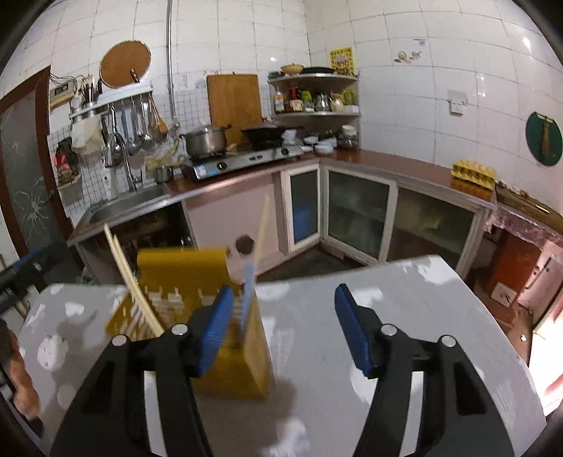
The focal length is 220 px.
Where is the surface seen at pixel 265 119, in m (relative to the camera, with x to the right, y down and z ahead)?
(-0.139, -0.924, 1.627)

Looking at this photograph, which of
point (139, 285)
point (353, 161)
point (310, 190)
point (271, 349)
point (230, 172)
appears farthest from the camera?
point (310, 190)

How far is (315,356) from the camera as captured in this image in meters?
0.246

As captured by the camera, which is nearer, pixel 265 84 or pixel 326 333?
pixel 326 333

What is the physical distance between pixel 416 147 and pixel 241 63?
58.45 inches

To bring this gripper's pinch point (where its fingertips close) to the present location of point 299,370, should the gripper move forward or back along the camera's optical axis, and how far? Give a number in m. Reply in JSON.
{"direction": "forward", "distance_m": 0.101}

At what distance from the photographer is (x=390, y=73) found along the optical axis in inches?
45.87

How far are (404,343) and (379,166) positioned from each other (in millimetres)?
1232

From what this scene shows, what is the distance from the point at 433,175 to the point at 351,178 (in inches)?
19.96

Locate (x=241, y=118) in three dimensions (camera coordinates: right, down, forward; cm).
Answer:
(-31.0, -86.2, 148.9)

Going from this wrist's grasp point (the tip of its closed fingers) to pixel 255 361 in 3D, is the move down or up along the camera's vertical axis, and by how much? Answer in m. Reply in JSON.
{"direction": "down", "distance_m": 0.083}

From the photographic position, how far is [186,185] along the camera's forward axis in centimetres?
104.2

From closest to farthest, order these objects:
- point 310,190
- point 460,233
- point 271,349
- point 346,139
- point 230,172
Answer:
point 271,349 → point 460,233 → point 230,172 → point 310,190 → point 346,139

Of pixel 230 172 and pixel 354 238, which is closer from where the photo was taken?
pixel 230 172

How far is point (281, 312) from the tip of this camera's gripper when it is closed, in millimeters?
203

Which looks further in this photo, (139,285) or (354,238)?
(354,238)

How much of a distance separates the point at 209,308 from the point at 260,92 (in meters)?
1.839

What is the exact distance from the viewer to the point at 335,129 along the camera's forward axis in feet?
5.762

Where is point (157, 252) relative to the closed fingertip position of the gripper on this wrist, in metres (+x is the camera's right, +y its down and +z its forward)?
(-0.129, -0.014, 0.067)

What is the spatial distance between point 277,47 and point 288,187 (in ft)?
4.464

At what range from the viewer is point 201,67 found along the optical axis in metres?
1.147

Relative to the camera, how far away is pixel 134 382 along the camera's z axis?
0.050 meters

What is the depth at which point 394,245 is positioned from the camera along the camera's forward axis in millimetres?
1178

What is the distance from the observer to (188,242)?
115.9cm

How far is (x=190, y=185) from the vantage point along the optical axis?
1.006 metres

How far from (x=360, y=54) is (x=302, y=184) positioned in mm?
1266

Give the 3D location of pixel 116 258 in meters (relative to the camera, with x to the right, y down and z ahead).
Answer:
(-0.185, 0.031, 0.190)
